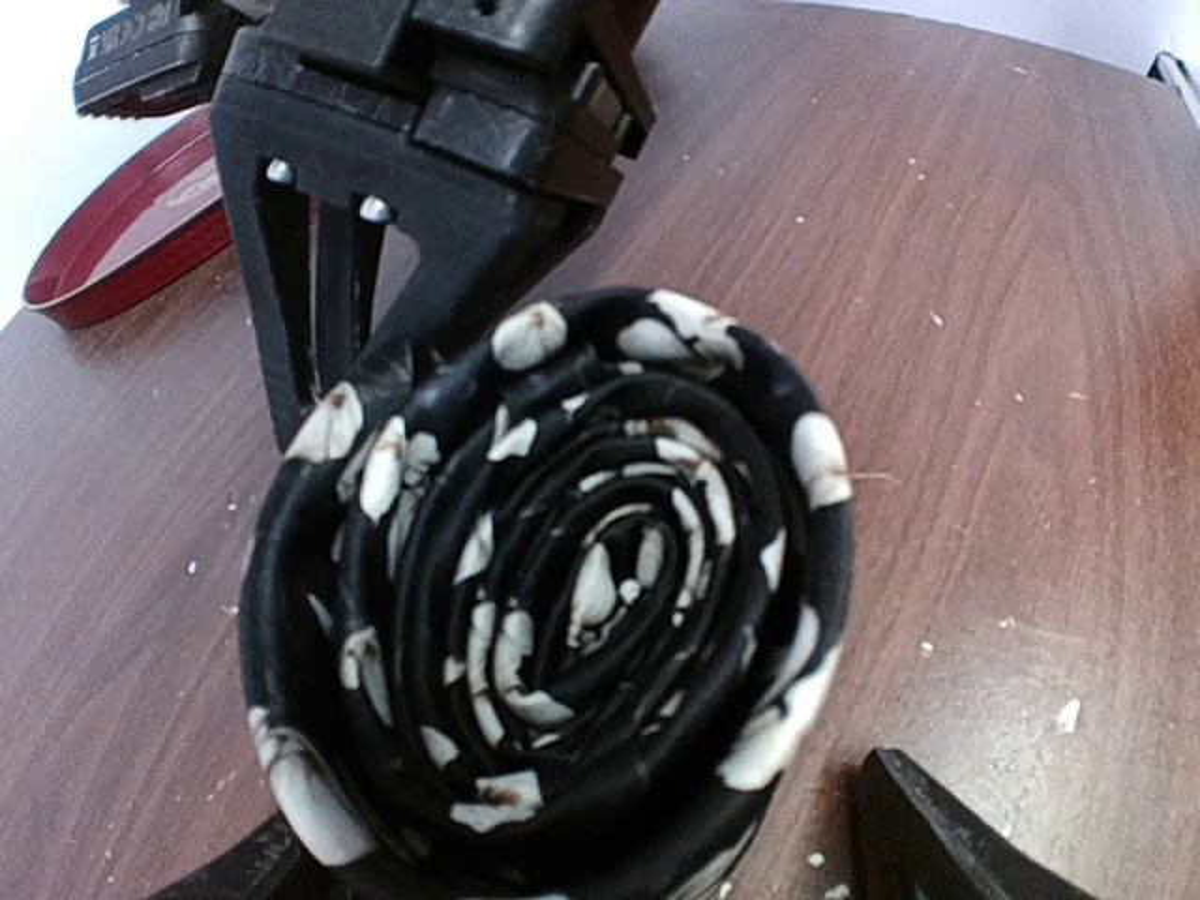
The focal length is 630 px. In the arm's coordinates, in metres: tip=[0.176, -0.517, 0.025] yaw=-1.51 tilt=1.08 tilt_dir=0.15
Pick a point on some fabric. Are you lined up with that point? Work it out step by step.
Fabric: pixel (548, 589)
Spot straight below the gripper: (623, 790)
Offset right in the image ~ -0.007 m
Offset up in the image ~ 0.024 m
Image right, in the arm's axes = (cos(yaw), sin(yaw)) = (cos(-1.51), sin(-1.51)) = (0.061, -0.998)
Image up, in the arm's axes = (-sin(yaw), cos(yaw)) = (0.998, 0.061)
Move = offset right * image right + offset up * image up = -0.007 * (0.061, -0.998) + 0.024 * (0.998, 0.061) = (0.024, 0.008) m
Goal = tip + move = (0.176, -0.517) + (0.024, 0.008) = (0.200, -0.509) m
Distance to move = sqrt(0.024**2 + 0.008**2) = 0.025 m
Lined up (within 0.02 m)? 0.025 >= 0.02, so no
